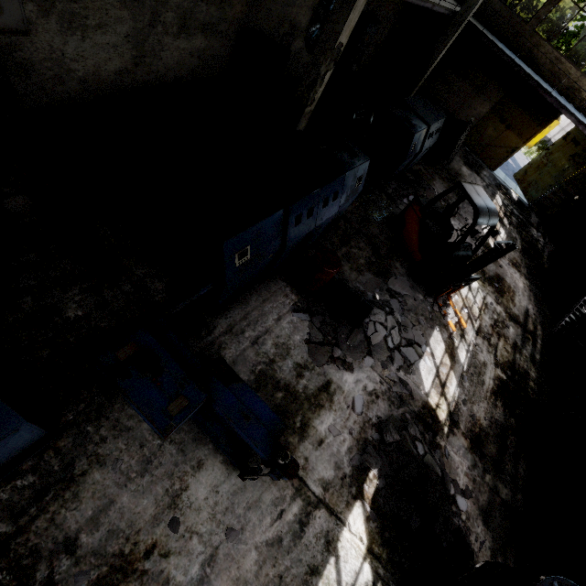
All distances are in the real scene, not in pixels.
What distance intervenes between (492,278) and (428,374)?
239 inches

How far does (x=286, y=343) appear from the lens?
19.2 ft

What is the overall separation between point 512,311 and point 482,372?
3.73m

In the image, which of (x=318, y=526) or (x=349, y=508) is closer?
(x=318, y=526)

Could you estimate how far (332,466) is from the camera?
509 centimetres

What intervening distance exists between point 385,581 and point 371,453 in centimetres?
176

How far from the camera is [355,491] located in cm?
505

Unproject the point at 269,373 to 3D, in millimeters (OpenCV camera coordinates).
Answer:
(-432, 1483, 5422)

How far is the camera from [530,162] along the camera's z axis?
17797 mm

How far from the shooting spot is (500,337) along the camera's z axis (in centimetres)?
924

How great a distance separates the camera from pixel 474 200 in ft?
24.5

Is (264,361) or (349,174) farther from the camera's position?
(349,174)

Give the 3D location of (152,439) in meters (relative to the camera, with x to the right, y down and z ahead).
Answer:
(-2.01, 2.09, 4.20)

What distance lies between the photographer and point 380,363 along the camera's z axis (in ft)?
21.8

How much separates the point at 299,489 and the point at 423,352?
4498mm

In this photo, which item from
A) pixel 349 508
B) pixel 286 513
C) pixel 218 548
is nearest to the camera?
pixel 218 548

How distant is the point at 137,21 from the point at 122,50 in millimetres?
667

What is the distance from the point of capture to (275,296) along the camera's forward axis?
6309 millimetres

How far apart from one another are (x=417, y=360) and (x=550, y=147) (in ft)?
60.1

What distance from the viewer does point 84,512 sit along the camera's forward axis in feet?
11.7

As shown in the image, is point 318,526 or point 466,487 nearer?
point 318,526

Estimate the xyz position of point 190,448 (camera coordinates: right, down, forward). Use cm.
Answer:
(-151, 230, 434)

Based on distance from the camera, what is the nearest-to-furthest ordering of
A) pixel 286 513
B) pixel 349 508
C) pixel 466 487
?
pixel 286 513 < pixel 349 508 < pixel 466 487
